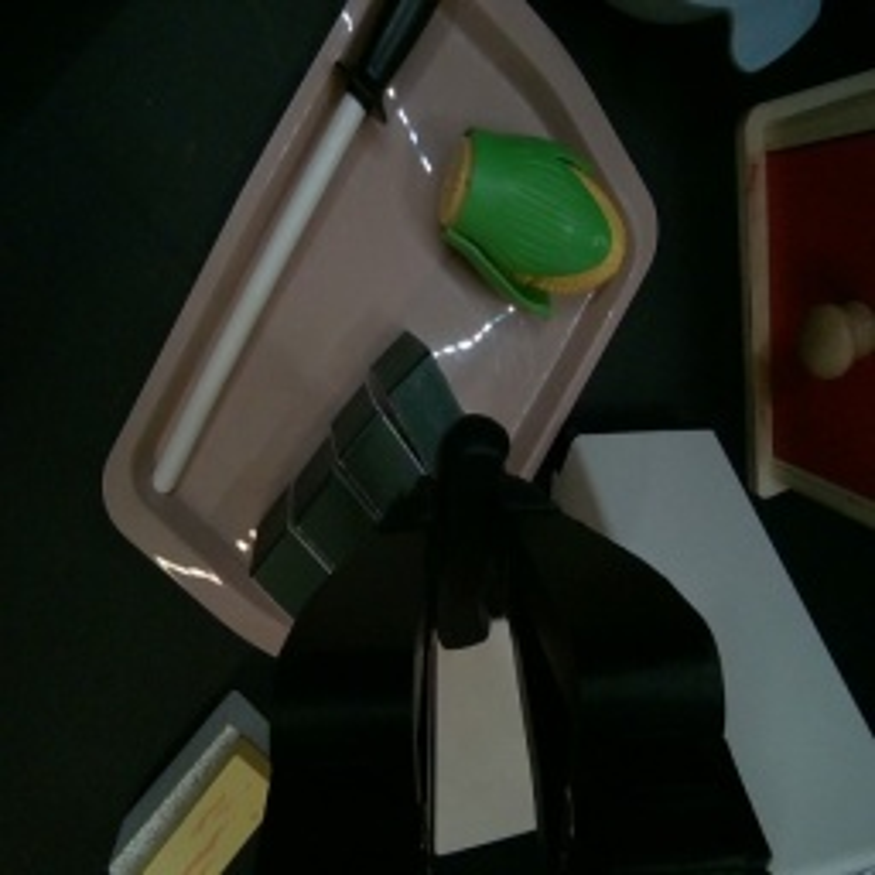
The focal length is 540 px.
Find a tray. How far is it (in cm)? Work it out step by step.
Pixel: (370, 261)
Endpoints: (223, 230), (560, 419)
Span in the image = √((560 - 223)² + (419 - 230)²) = 386 px
Physical span ≈ 16.5 cm
Depth = focal length · physical span / span in the image = 540 · 16.5 / 386 = 23.1 cm
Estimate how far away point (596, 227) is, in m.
0.231
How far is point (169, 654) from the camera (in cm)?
25.8
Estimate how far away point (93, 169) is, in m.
0.212
